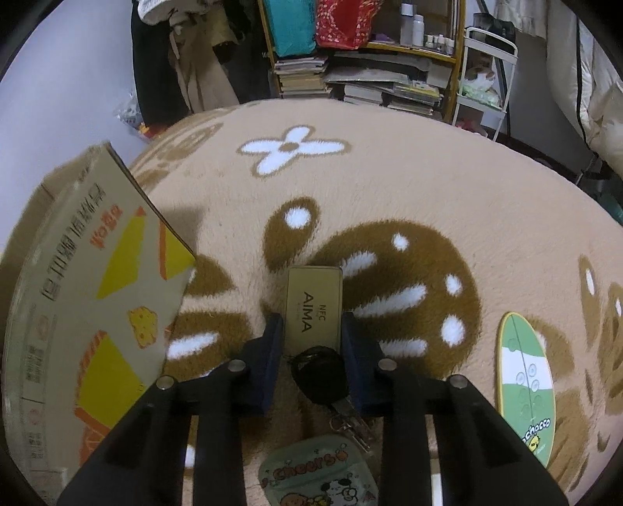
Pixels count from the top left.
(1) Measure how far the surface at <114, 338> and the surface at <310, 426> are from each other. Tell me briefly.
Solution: distance from the surface at <114, 338> to the surface at <310, 426> is roughly 114 mm
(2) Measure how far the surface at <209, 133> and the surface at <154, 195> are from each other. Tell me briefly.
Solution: distance from the surface at <209, 133> to the surface at <154, 195> is roughly 130 mm
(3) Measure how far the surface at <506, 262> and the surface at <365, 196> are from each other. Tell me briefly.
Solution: distance from the surface at <506, 262> to the surface at <365, 196> is roughly 122 mm
